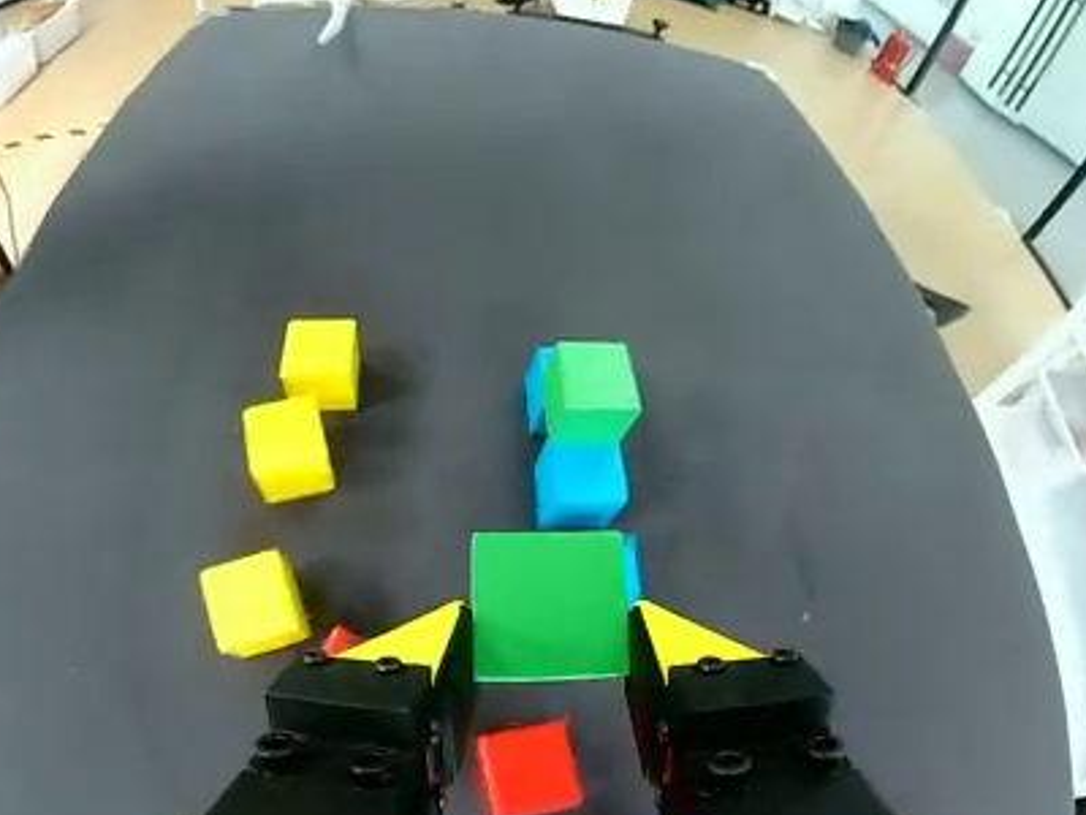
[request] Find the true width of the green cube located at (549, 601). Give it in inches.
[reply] 1.3 in
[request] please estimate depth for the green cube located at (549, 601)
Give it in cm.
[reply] 10.9 cm
